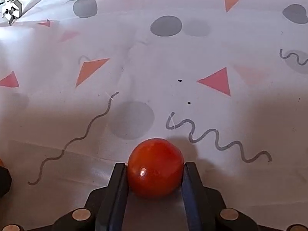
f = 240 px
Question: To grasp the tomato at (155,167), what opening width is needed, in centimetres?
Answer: It's about 2.7 cm across.

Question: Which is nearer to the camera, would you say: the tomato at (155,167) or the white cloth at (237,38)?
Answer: The tomato, it seems.

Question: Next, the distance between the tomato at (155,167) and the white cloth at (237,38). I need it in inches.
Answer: Straight line: 5.7 in.

